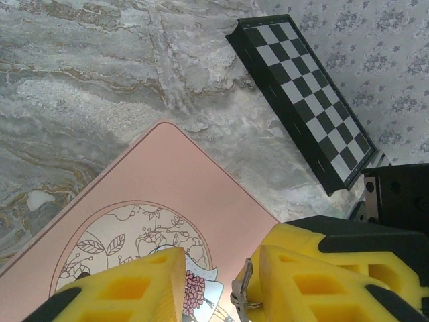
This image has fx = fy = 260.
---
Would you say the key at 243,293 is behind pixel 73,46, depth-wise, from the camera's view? Nope.
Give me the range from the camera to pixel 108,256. It's roughly 7.1 inches from the lens.
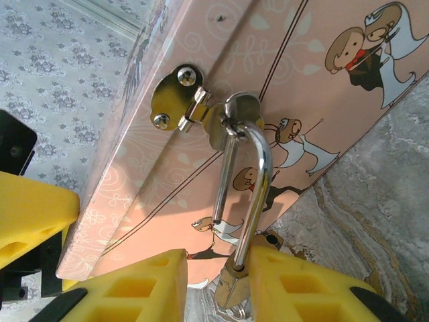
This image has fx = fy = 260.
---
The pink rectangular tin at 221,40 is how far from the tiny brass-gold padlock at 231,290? Roughly 3.4 inches in a straight line.
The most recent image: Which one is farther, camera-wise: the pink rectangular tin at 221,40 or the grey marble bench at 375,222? I think the grey marble bench.
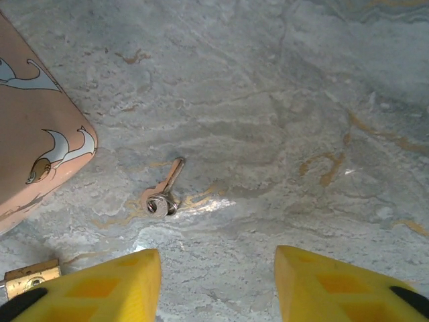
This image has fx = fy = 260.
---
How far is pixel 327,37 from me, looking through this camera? 3.5 inches or so.
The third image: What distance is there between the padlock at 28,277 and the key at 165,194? 3.7 inches
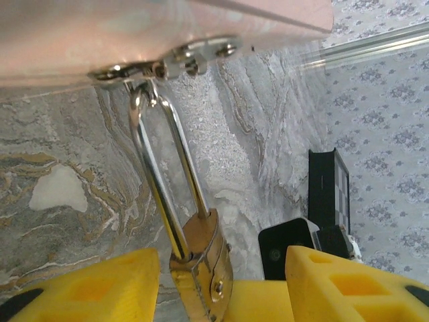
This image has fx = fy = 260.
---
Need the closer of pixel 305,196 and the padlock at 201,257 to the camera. Going with the padlock at 201,257.
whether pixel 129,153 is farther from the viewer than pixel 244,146 Nope.
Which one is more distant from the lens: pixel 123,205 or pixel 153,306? pixel 123,205
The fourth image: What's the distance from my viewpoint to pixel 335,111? Approximately 27.7 inches.
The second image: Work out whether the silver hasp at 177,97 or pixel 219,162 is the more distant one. My answer is pixel 219,162.
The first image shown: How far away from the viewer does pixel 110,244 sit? Looks like 7.3 inches.
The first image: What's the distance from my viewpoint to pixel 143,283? Roughly 2.7 inches from the viewpoint.
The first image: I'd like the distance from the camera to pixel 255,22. About 19.1 inches.
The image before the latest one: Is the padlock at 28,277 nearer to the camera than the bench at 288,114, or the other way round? Pretty sure it's the bench.
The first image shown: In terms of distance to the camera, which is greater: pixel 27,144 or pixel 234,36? Pixel 234,36 is the farther one.
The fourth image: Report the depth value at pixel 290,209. Looks like 13.4 inches.
